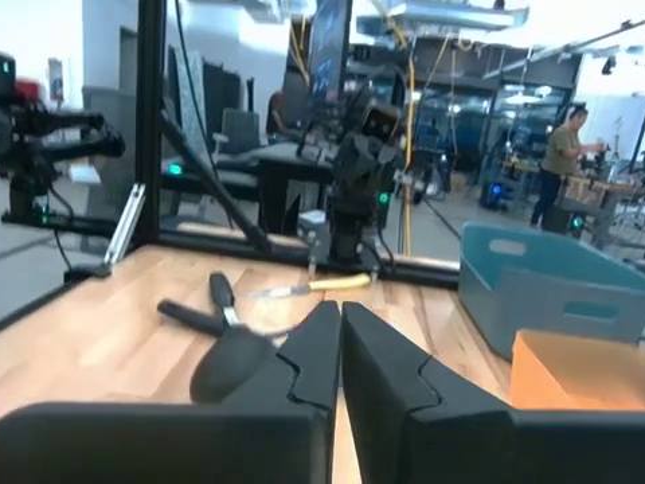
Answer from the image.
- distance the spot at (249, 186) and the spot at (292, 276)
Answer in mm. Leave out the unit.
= 569
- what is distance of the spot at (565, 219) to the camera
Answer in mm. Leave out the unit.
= 5140
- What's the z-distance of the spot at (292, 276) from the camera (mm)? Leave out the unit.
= 728
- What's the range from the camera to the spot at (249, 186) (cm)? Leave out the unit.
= 123.0
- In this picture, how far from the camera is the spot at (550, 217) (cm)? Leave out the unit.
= 527.1
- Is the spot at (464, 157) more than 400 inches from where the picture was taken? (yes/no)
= no
